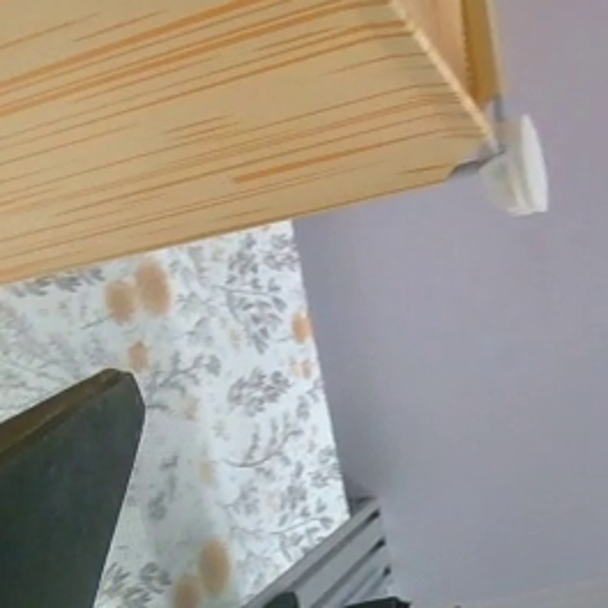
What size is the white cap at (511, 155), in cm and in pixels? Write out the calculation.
Physical size ≈ 3.2 cm
Opposite edges: (506, 123), (521, 214)
Apparent size = √((521 - 506)² + (214 - 123)²) = 92 px
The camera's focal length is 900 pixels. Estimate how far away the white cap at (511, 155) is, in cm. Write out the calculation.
Distance from the camera = focal length · physical size / apparent size = 900 · 3.2 / 92 = 31.3 cm
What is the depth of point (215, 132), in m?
0.28
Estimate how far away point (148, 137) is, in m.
0.28
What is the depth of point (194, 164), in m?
0.30
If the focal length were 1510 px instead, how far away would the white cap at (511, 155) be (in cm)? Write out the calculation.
Distance from the camera = focal length · physical size / apparent size = 1510 · 3.2 / 92 = 52.5 cm
